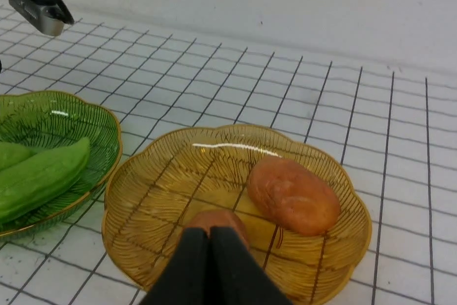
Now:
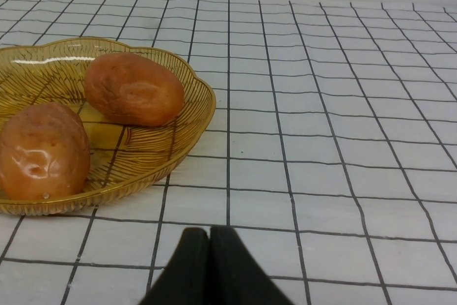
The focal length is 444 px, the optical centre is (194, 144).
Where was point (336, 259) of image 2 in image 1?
out of view
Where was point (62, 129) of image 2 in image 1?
hidden
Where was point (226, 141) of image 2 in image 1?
[374, 265]
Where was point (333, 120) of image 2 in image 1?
out of view
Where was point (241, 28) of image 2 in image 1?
[403, 115]
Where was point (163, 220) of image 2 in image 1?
out of view
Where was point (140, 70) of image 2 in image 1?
[302, 187]
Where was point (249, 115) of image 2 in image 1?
[400, 236]
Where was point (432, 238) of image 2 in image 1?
out of view
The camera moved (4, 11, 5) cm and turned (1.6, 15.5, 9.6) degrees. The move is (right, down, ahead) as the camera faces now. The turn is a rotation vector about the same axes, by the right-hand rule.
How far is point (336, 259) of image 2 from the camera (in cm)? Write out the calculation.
In image 1: out of view, so can't triangulate
Depth by eye ≈ 29.8 cm
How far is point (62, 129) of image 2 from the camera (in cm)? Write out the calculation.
In image 1: hidden, so can't triangulate
Depth by eye ≈ 30.9 cm
